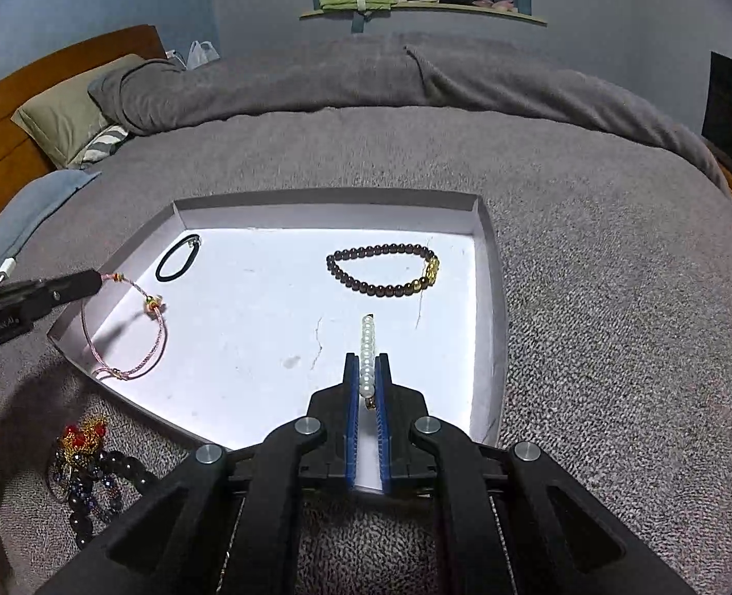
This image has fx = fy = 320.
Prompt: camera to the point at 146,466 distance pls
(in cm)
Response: 12.4 cm

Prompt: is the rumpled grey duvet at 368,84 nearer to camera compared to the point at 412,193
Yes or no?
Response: no

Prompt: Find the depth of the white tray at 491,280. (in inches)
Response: 6.4 in

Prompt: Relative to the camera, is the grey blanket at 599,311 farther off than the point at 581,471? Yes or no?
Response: yes

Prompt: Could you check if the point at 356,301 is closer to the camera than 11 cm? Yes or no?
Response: no

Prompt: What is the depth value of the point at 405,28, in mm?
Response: 1480 mm

